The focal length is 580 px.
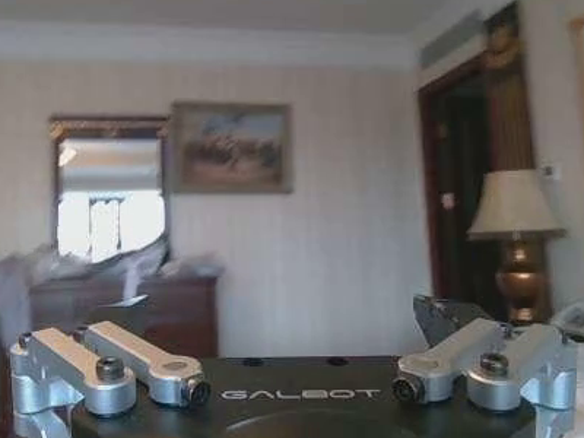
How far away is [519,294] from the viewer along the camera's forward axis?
9.194 feet

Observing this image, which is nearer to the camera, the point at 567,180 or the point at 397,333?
the point at 567,180

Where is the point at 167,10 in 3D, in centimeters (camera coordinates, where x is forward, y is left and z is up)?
(344.9, 77.4, 129.4)

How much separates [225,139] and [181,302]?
1190 mm

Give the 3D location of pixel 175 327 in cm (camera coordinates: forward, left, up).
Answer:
(318.1, 64.0, -59.6)

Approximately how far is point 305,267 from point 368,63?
1.548 meters

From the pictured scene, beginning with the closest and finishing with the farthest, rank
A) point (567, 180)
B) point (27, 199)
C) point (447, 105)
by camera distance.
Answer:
1. point (567, 180)
2. point (27, 199)
3. point (447, 105)

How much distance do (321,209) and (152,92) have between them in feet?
4.551

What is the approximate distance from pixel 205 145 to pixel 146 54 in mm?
722

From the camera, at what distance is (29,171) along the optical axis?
3465 mm

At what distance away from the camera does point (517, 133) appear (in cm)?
314.5

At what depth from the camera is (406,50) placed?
424.8cm

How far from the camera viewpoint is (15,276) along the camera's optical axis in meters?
2.956

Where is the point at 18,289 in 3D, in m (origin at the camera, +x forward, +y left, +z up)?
(2.938, 1.427, -0.371)

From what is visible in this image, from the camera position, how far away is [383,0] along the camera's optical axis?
11.649 ft

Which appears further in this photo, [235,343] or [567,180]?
[235,343]

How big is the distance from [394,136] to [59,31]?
7.922 feet

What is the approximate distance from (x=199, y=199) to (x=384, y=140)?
1400 millimetres

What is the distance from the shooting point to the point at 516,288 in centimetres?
280.5

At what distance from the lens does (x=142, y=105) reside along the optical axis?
12.104 feet

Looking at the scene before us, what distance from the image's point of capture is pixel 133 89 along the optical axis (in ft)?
12.069

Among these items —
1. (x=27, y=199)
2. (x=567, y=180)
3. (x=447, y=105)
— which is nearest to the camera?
(x=567, y=180)
